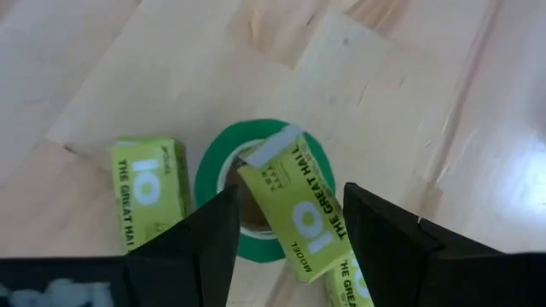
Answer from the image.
Q: Is the gripper's aim off the green tape roll by no more than 2 inches? True or false?
A: True.
